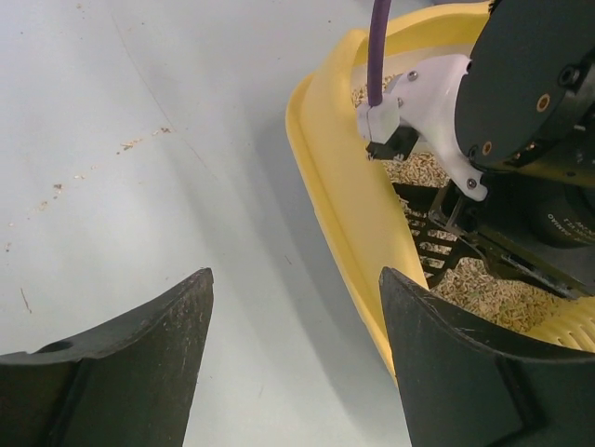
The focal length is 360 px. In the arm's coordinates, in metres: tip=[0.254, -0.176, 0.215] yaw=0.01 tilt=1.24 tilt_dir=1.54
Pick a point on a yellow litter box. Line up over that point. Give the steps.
Yellow litter box: at (360, 214)
Spot straight below the gripper: (271, 325)
Offset right in the image: about 0.063 m
Offset up in the image: about 0.072 m
Image right, in the arm's axes = (cos(yaw), sin(yaw)) = (cos(0.01), sin(0.01)) = (1.000, 0.010)
Image up, in the arm's axes = (-sin(yaw), cos(yaw)) = (-0.010, 1.000)
Move = offset right * image right + offset up * image up = 0.063 * (1.000, 0.010) + 0.072 * (-0.010, 1.000) = (0.062, 0.073) m
New position = tip + move = (0.254, -0.176) + (0.062, 0.073) = (0.316, -0.103) m
Distance to move = sqrt(0.062^2 + 0.073^2) = 0.096 m
Lined up to begin with (within 0.02 m)? 0.096 >= 0.02, so no
